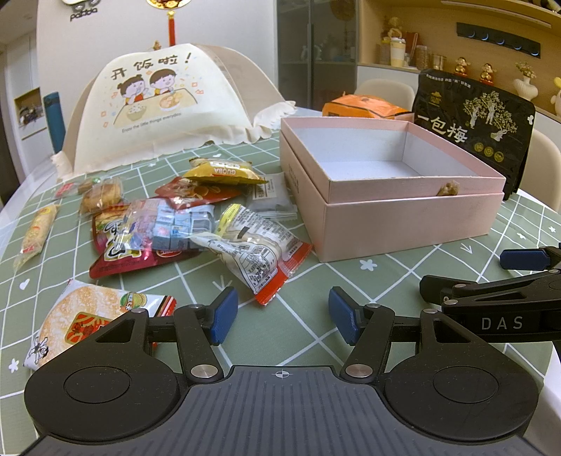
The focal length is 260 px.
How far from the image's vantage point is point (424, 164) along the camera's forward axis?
1.052ft

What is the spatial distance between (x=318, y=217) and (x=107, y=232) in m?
0.185

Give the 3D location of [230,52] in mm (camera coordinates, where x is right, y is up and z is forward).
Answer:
(-148, 516, 618)

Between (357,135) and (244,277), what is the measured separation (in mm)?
272

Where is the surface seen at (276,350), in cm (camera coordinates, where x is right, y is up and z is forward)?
(-0.3, -6.8, 13.8)

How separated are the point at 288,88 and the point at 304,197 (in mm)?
1928

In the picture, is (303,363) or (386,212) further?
(386,212)

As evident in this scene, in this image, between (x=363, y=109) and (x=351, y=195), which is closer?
(x=351, y=195)

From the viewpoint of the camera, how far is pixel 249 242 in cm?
18.4

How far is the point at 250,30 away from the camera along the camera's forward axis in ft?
5.126

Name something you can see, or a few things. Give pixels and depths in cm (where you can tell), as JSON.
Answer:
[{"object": "empty pink box", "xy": [385, 196], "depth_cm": 17.2}, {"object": "black plum bag", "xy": [473, 122], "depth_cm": 30.9}, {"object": "cream mesh food cover", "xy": [168, 105]}, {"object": "orange packet", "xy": [361, 107], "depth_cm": 40.4}, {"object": "round rice cracker packet", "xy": [87, 316], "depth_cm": 12.7}]

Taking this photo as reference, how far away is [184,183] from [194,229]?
0.081 m

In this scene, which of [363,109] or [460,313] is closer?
[460,313]

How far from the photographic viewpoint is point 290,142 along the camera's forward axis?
10.43 inches

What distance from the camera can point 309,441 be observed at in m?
0.038

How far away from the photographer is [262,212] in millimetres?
252

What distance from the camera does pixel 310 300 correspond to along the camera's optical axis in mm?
168

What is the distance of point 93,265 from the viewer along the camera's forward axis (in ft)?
0.557
